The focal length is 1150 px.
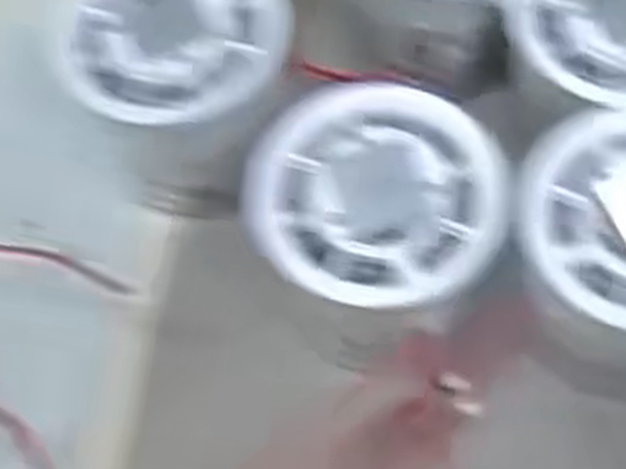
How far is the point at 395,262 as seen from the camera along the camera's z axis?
0.879 ft

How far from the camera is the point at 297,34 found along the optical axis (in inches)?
14.60

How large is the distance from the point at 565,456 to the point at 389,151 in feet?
0.291

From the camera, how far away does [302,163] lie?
0.905 feet

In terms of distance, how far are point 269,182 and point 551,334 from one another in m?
0.084

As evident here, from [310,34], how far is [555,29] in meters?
0.103

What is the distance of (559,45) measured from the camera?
0.288 meters

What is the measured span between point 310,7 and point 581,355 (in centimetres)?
14.7

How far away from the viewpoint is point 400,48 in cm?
33.1

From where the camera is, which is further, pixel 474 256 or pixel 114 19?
pixel 114 19

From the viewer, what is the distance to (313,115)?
28.3cm

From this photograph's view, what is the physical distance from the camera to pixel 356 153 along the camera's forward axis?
276 mm

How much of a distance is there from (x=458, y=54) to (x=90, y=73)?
100 millimetres

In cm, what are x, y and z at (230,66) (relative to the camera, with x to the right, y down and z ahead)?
(-2.1, -4.2, 29.2)

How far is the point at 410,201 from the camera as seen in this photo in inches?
10.65

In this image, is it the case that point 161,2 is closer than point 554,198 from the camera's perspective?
No

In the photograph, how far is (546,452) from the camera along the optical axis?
0.943 feet

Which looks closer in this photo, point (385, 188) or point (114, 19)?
point (385, 188)

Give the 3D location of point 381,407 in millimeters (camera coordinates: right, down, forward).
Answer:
(18, 44, 299)

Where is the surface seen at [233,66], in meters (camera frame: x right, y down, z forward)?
(-0.020, -0.043, 0.292)

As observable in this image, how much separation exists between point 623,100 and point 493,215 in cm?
4.5
